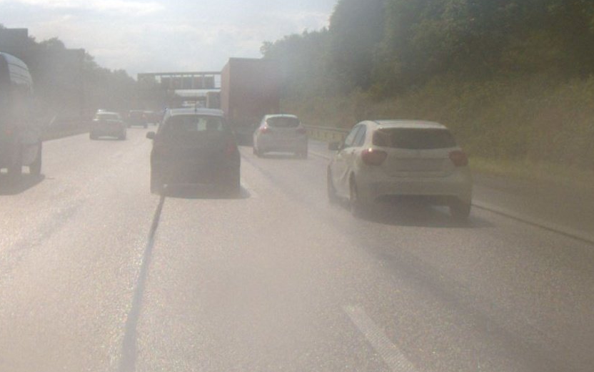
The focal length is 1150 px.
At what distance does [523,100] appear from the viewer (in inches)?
1740

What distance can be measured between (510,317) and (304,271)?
2.63m

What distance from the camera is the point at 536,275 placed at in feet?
36.9

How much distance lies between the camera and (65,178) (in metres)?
26.4

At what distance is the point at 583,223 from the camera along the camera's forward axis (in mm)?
16955

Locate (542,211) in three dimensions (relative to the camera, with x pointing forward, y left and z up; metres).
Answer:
(19.15, -3.96, -0.37)

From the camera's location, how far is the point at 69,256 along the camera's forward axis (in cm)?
1221

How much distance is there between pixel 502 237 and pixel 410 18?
63701mm

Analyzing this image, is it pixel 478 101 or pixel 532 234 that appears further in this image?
pixel 478 101

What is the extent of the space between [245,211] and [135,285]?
7849mm

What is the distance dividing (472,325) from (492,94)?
43.5 metres

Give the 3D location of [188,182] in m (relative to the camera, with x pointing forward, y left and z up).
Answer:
(21.49, 2.02, 0.06)

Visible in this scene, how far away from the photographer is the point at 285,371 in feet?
23.1

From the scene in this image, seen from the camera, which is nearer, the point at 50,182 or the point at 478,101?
the point at 50,182

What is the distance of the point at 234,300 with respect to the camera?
9.38 meters

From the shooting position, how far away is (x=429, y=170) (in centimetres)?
1675

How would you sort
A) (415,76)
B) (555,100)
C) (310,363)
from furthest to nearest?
(415,76) → (555,100) → (310,363)

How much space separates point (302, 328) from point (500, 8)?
49.8 m

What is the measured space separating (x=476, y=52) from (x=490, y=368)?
190 feet

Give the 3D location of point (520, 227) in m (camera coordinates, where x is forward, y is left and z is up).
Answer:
(16.25, -3.07, -0.53)

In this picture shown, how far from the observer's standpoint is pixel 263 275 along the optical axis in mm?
11057

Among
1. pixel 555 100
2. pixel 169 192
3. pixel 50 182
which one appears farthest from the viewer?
pixel 555 100

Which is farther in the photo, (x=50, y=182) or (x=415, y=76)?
(x=415, y=76)
